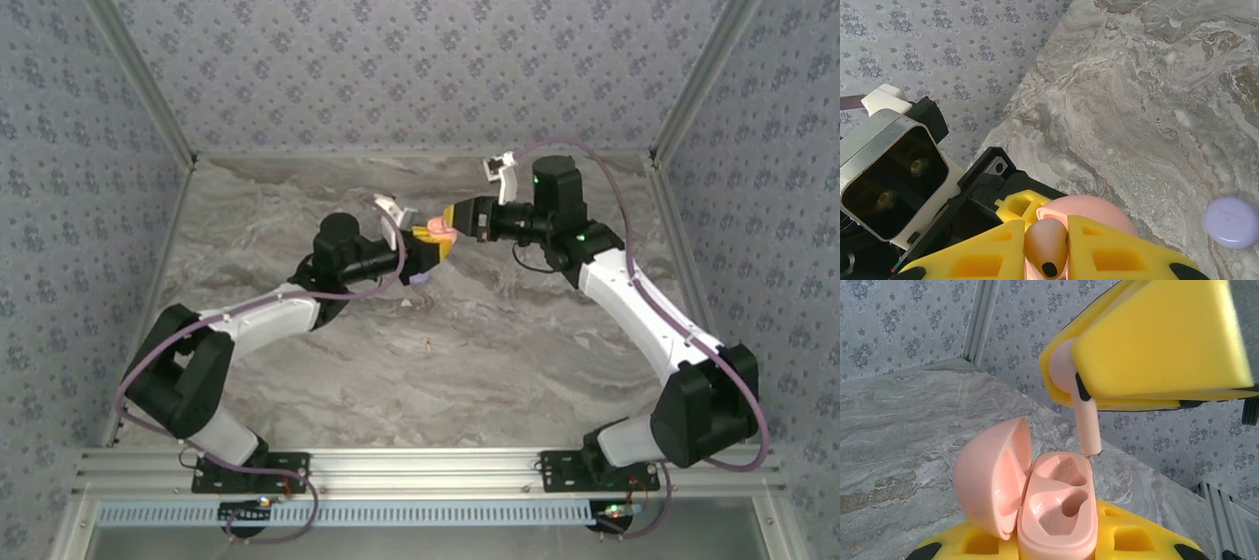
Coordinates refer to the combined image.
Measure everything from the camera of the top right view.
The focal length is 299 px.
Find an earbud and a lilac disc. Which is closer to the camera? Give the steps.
Earbud: at (1045, 246), depth ~ 8.0 cm
Lilac disc: at (1233, 221), depth ~ 28.4 cm
Depths: 8.0 < 28.4
Closer: earbud
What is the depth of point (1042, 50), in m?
0.76
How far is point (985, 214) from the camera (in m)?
0.16
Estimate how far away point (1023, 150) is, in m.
0.61
